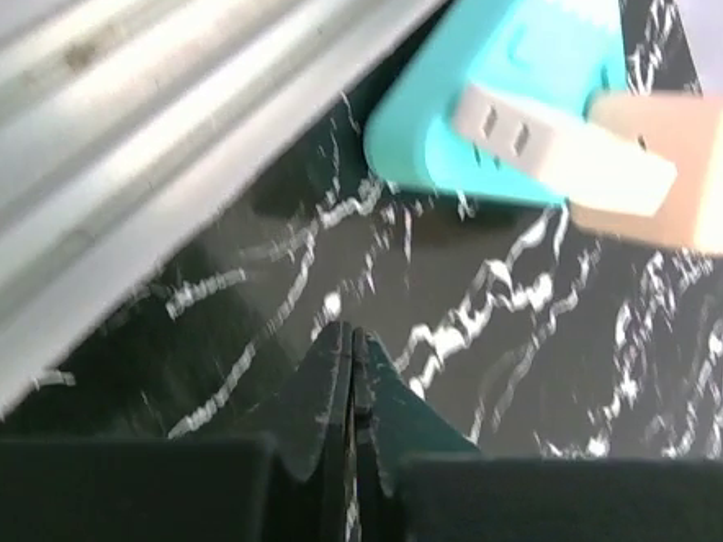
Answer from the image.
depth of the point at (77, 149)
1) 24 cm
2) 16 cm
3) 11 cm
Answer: 2)
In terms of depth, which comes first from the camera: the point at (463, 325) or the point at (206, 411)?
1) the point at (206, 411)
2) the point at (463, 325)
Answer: 1)
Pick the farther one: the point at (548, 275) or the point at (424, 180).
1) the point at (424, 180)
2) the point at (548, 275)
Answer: 2)
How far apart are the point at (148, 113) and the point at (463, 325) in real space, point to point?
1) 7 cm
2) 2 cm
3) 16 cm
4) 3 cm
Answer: 3)
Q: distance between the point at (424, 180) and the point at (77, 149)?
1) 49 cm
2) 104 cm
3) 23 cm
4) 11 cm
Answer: 4)
